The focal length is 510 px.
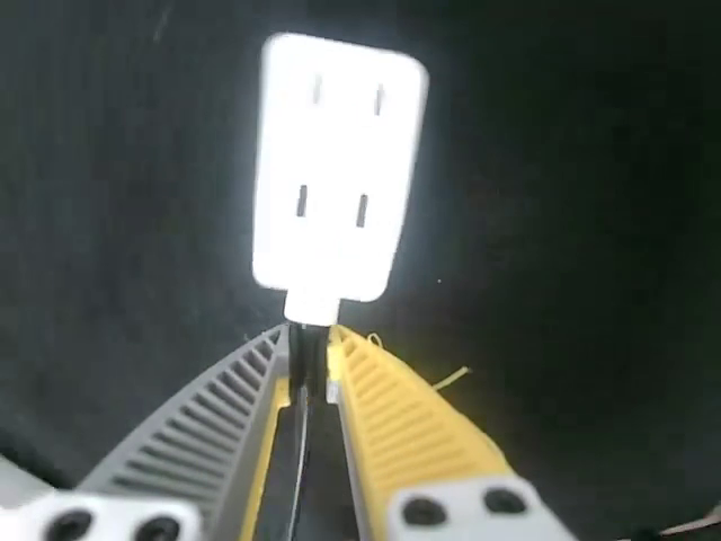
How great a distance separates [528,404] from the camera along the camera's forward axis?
18.6 centimetres

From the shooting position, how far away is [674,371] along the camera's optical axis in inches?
7.17

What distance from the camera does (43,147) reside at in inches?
5.44

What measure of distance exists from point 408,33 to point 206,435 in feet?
0.339

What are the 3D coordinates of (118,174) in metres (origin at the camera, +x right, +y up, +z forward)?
(-0.063, 0.025, 0.142)

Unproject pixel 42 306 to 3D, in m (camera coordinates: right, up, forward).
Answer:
(-0.096, -0.014, 0.162)

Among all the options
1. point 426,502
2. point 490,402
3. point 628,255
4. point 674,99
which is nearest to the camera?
point 426,502

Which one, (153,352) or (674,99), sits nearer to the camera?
(674,99)

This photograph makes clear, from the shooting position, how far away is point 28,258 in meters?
0.153

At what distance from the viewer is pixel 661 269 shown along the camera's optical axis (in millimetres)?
162

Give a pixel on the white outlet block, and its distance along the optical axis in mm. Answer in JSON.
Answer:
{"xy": [338, 169], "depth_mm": 108}

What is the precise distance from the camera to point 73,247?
0.500 ft

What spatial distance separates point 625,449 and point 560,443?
0.087 ft

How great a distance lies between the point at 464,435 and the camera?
9.1 cm

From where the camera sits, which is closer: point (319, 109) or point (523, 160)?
point (319, 109)

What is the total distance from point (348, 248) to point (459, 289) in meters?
0.061

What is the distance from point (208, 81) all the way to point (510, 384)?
0.456 feet

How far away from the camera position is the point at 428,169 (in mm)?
145
